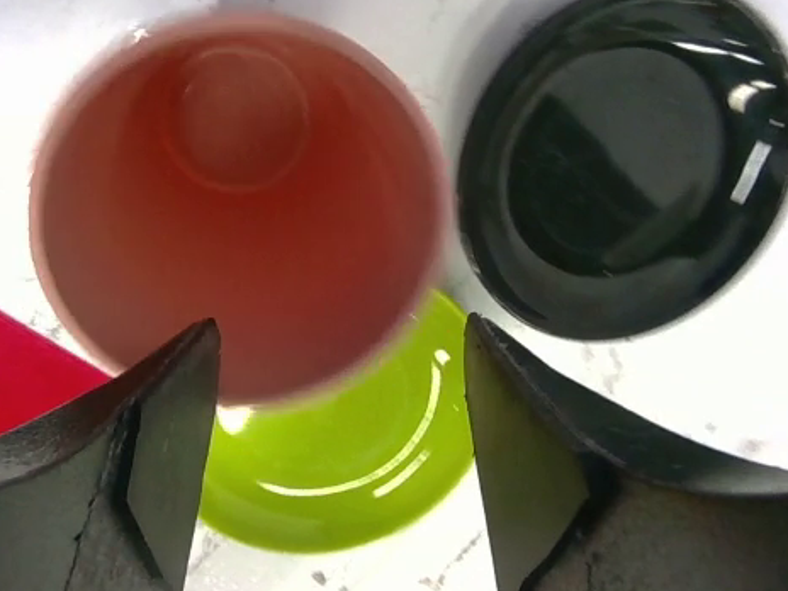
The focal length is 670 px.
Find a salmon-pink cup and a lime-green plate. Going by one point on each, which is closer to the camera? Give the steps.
Salmon-pink cup: pixel (238, 172), depth ≈ 25.4 cm
Lime-green plate: pixel (328, 472), depth ≈ 31.6 cm
Depths: 25.4 < 31.6
Closer: salmon-pink cup
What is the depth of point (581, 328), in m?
0.29
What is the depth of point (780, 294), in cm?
32.5
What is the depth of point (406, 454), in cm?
31.7
